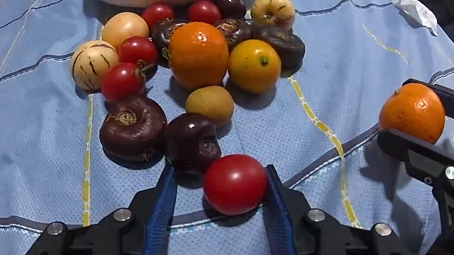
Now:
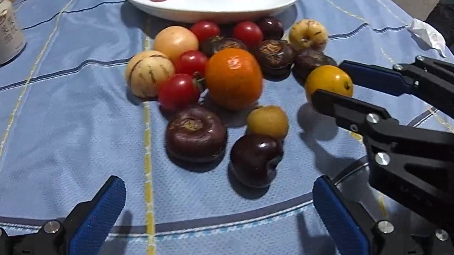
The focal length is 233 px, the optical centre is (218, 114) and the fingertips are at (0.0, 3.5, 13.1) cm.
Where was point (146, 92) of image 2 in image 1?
[90, 85]
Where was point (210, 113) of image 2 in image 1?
[147, 106]
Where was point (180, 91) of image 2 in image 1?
[121, 82]
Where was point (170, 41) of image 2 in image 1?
[116, 28]
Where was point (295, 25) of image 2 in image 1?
[257, 0]
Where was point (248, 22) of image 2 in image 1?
[205, 1]
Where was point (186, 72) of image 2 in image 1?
[129, 60]
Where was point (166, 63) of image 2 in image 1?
[109, 52]
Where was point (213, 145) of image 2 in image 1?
[144, 140]
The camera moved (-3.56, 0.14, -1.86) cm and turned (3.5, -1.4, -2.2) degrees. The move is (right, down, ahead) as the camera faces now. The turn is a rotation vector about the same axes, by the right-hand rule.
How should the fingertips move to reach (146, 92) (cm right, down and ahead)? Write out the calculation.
Match in image 1: (90, 85)
Lens distortion: too large to triangulate
Depth by eye ~ 17.7 cm
Right of the camera ~ -5.7 cm
Down from the camera ~ -1.7 cm
Offset = (right, down, depth) - fingertips = (-5.7, -1.7, 17.7) - (0.0, 3.5, 13.1) = (-5.7, -5.2, 4.6) cm
Between the fingers? no
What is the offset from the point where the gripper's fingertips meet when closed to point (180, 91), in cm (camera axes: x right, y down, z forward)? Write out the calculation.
Match in image 1: (121, 82)
Lens distortion: too large to triangulate
Depth by eye ~ 16.3 cm
Right of the camera = (x - centre x) * depth / focal length = (180 - 218) * 16.3 / 233 = -2.7 cm
Down from the camera = (y - centre y) * depth / focal length = (91 - 114) * 16.3 / 233 = -1.6 cm
Offset = (right, down, depth) - fingertips = (-2.7, -1.6, 16.3) - (0.0, 3.5, 13.1) = (-2.7, -5.1, 3.2) cm
Between the fingers? no
